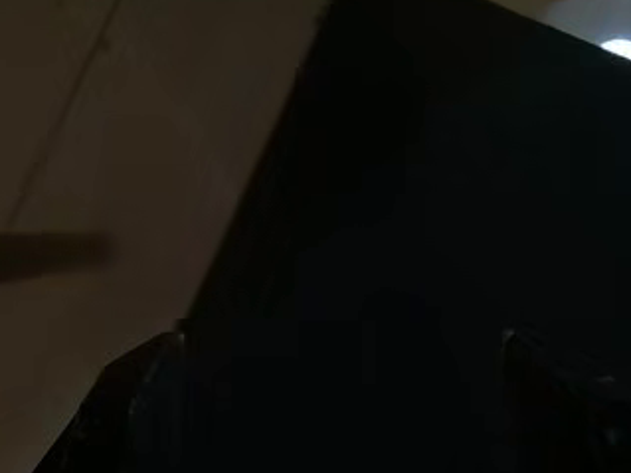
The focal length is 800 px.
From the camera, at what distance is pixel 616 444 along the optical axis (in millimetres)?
79

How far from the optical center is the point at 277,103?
29.00 inches

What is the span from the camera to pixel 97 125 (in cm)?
75.4

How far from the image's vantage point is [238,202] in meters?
0.721

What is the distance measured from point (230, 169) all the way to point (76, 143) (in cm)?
15.4

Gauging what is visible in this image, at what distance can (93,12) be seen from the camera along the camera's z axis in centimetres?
77.7

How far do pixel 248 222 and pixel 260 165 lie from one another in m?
0.054

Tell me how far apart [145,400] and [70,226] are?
68.3 cm

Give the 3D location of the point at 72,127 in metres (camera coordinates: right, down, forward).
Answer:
(-0.232, -0.103, 0.757)

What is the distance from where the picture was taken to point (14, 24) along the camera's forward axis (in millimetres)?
786

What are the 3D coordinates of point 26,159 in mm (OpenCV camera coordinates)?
(-277, -74, 757)

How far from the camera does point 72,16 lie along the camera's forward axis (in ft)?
2.557

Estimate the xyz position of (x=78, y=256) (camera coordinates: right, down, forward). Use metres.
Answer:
(-0.207, 0.018, 0.684)

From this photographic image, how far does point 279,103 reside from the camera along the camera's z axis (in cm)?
73.6

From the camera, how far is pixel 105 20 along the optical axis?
774mm
